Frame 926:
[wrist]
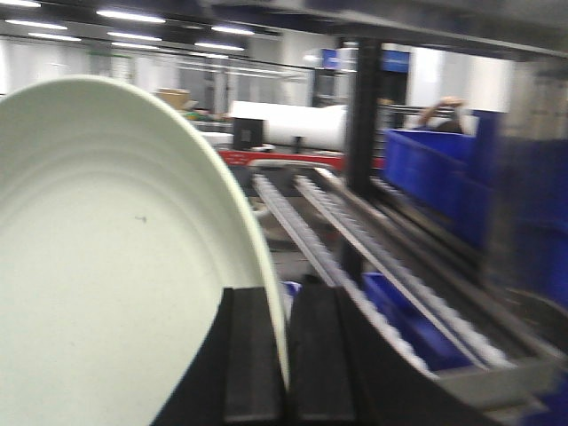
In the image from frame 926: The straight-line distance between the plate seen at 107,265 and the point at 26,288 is 4.0 centimeters.
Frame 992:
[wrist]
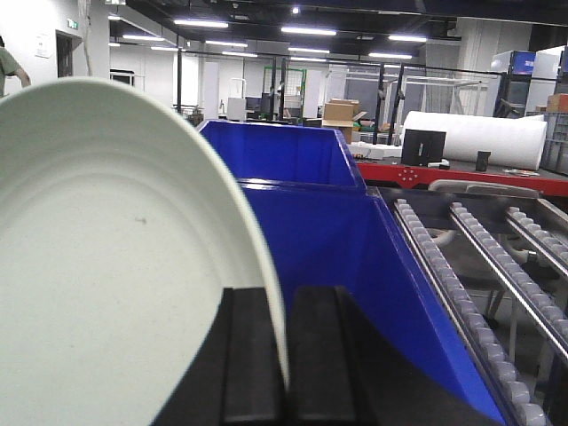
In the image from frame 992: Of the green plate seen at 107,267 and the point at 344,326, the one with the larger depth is the green plate seen at 107,267.
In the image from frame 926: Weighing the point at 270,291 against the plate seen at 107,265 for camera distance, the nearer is the point at 270,291.
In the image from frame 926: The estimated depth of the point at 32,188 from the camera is 18.4 centimeters.
